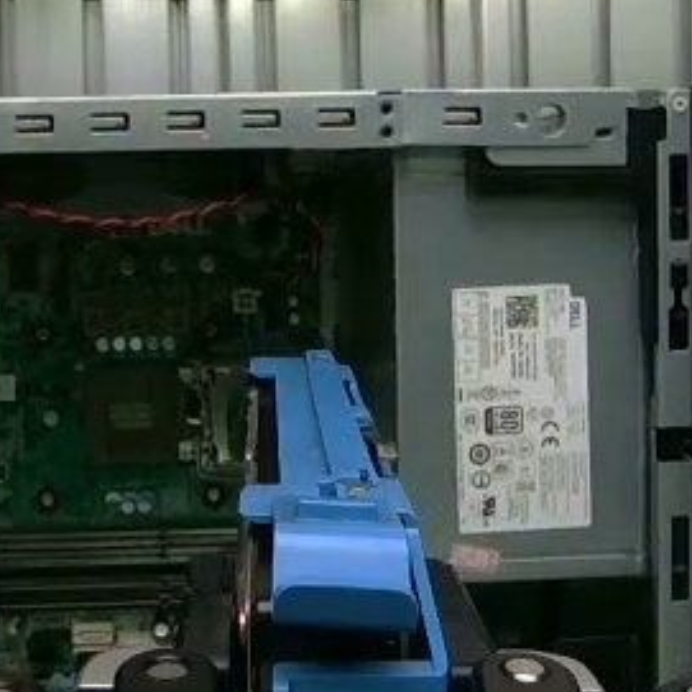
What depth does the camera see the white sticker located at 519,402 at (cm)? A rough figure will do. 32 cm
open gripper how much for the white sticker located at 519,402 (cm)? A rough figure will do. 4 cm
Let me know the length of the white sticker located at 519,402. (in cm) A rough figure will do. 8 cm
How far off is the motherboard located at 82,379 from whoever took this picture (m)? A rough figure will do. 0.45 m
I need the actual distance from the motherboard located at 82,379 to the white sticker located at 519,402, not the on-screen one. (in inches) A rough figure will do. 8 in
